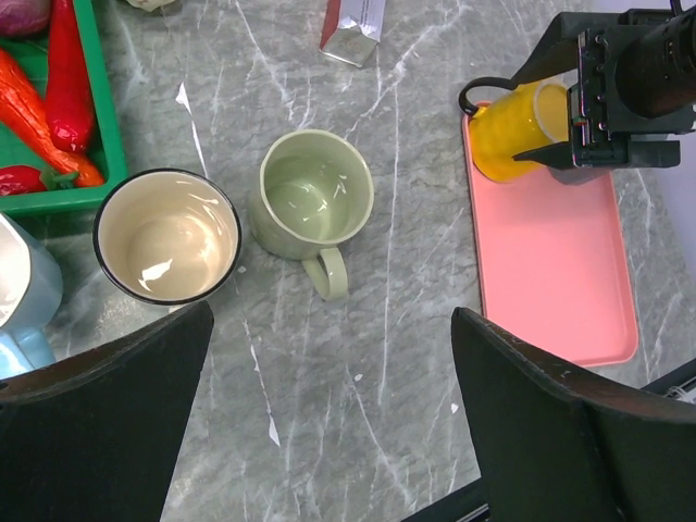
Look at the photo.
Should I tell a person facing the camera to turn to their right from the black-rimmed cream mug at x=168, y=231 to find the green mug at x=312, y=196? No.
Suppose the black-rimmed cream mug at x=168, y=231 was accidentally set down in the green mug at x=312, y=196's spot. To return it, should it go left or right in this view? Left.
